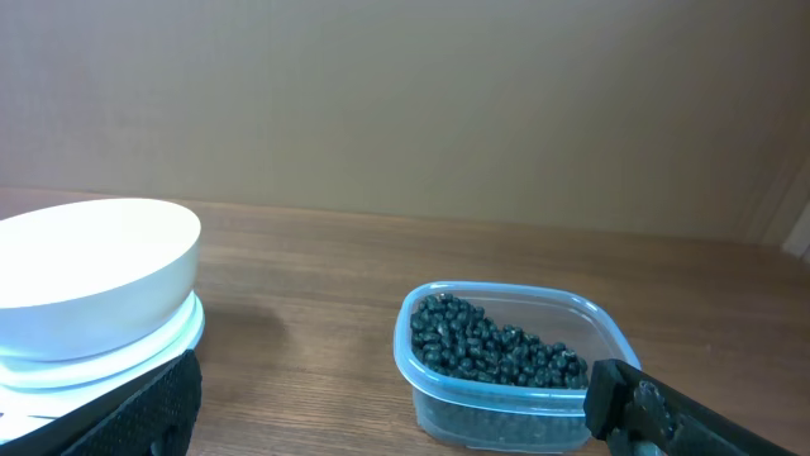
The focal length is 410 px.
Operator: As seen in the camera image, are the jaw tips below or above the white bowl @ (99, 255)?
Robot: below
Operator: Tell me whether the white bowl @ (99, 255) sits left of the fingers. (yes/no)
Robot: yes
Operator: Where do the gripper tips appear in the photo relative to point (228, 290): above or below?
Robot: below
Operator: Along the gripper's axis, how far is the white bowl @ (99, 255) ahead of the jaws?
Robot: 254 millimeters
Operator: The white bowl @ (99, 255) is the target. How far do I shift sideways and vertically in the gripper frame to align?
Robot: left: 277 millimeters, down: 106 millimeters
